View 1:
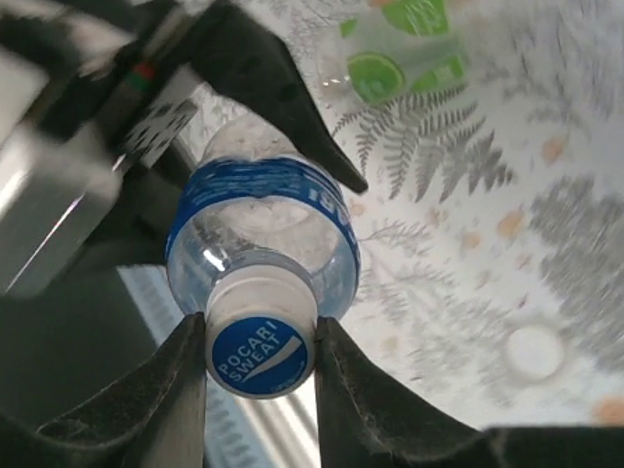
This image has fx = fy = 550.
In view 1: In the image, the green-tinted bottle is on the right.
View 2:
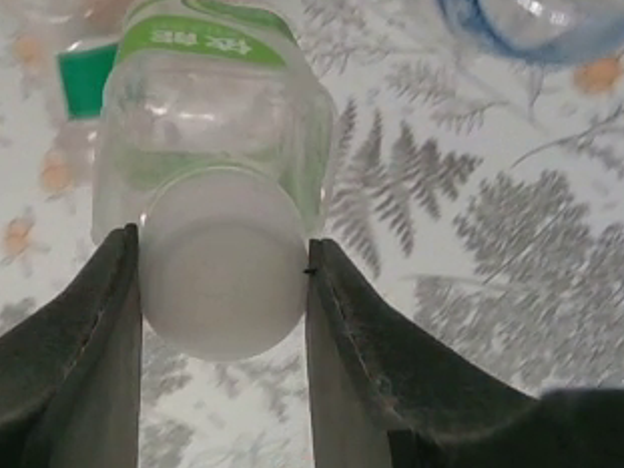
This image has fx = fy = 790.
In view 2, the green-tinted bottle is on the left.
